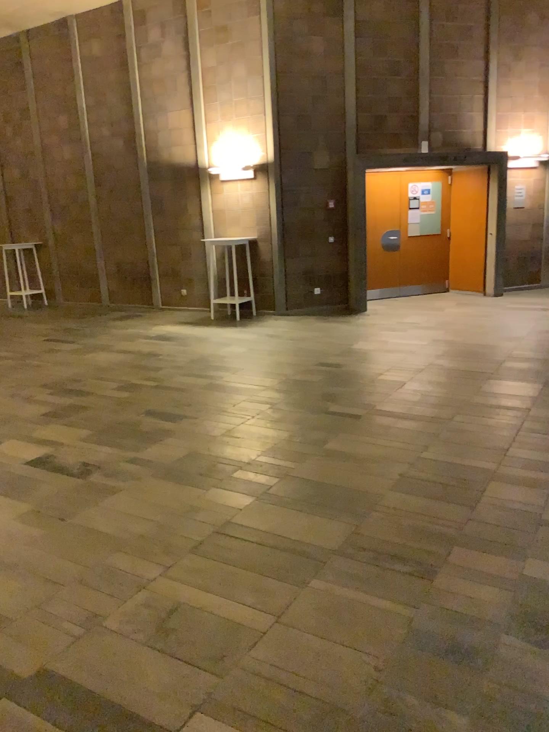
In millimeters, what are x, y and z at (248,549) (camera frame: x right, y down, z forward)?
(-113, 878, 2789)

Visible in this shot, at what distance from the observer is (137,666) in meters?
2.09

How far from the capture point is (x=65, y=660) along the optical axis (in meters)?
2.14

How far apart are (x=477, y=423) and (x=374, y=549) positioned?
5.90 ft

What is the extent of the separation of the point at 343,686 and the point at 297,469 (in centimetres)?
173

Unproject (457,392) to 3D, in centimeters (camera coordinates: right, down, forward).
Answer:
(148, 27, 488)

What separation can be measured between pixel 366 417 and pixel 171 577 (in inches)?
87.9

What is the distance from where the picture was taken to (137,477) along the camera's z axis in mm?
3611

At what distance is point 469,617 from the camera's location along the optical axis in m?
2.25

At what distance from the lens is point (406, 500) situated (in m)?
3.19

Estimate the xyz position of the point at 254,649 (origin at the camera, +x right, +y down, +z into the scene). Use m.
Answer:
(-0.07, 1.03, 2.15)

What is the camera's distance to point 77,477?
144 inches

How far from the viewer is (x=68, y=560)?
2.76 meters

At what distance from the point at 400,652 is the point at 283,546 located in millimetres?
819

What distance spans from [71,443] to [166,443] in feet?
2.24

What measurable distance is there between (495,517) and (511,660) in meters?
1.01

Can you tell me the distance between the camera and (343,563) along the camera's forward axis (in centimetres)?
265

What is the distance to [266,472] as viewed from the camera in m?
3.62
